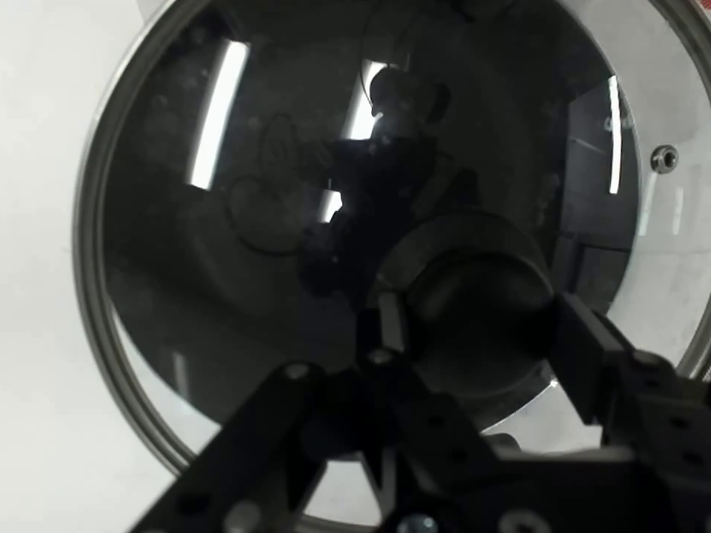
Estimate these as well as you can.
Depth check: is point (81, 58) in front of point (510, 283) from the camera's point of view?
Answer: No
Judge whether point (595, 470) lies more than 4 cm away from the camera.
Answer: Yes
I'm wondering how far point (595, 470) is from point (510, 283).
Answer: 6.5 cm
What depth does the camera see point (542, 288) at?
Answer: 15.3 cm
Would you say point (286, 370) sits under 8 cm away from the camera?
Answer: No
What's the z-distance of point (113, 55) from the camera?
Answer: 31.0 cm
